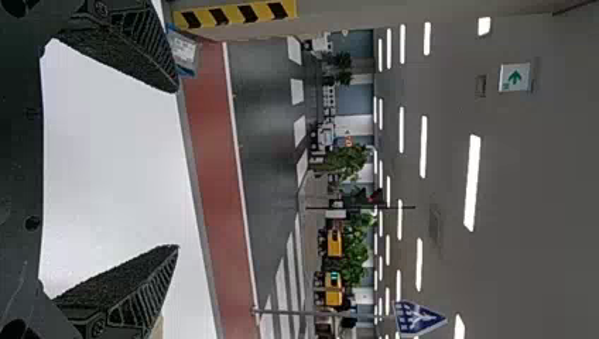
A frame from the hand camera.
Q1. What is the direct line distance between point x=317, y=126 and point x=458, y=81?
a: 25.68m
b: 49.48m
c: 6.92m
d: 13.33m
A1. c

Q2. Find the distance between point x=578, y=57 and the camera.
a: 2.11m
b: 3.30m
A2. a

Q3. Any idea how far point x=335, y=238 is from point x=280, y=301?
a: 2.68m
b: 4.93m
A3. b

Q4. Report the depth value at point x=335, y=238.
a: 15.22m
b: 3.75m
c: 5.98m
d: 9.54m
A4. d

